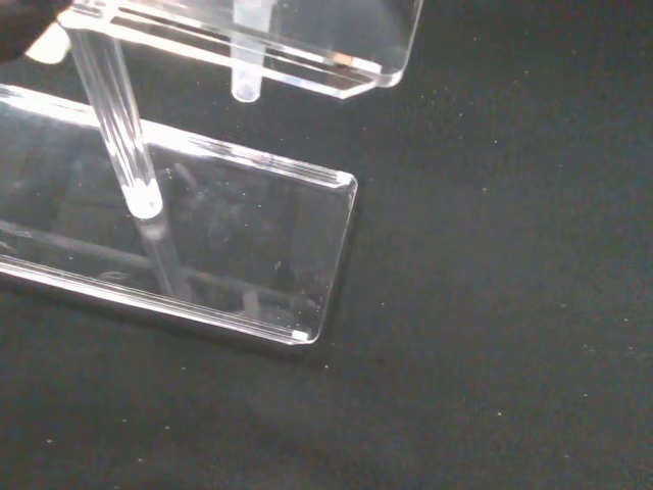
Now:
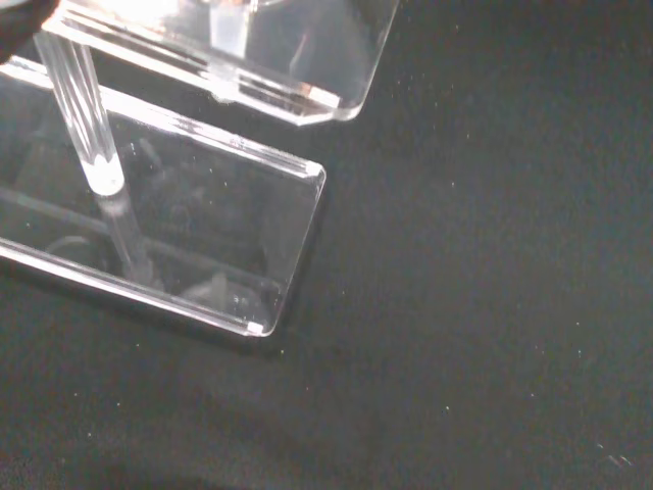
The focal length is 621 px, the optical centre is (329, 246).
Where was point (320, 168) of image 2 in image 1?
[351, 177]
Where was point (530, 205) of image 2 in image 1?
[564, 205]
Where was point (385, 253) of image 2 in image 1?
[422, 261]
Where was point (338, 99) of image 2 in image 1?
[379, 67]
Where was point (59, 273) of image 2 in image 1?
[106, 296]
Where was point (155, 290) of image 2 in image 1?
[198, 306]
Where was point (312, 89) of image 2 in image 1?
[353, 59]
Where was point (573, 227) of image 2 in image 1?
[611, 224]
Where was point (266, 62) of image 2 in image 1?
[302, 37]
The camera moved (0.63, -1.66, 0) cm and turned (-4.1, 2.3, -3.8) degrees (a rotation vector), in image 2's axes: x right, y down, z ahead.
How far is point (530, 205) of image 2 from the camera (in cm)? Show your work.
In image 1: (564, 205)
Lens distortion: small
Without the rotation = (564, 205) rotated by (4.1, -2.3, 3.8) degrees = (541, 176)
Parallax in y = 176 - 205 = -29 px
Pixels from centre = 176 - 246 = -70 px
Depth = (focal length · move down - pixels from centre · move ahead) / parallax = (621 · (-1.66) - (-70) · 0) / (-29) = (-1030.86 - 0) / (-29) = -1030.86 / (-29) = 35.5 cm
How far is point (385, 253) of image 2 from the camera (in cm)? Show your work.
In image 1: (422, 261)
Lens distortion: small
Without the rotation = (422, 261) rotated by (4.1, -2.3, 3.8) degrees = (397, 222)
Parallax in y = 222 - 253 = -31 px
Pixels from centre = 222 - 246 = -24 px
Depth = (focal length · move down - pixels from centre · move ahead) / parallax = (621 · (-1.66) - (-24) · 0) / (-31) = (-1030.86 - 0) / (-31) = -1030.86 / (-31) = 33.3 cm
